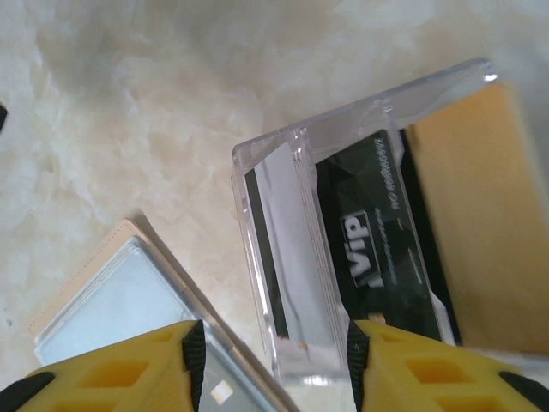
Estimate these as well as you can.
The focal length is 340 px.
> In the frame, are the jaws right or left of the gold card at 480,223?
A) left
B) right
A) left
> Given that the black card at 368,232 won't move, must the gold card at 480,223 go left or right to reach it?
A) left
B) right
A) left
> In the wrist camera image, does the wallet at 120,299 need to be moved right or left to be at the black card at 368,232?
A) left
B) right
B) right
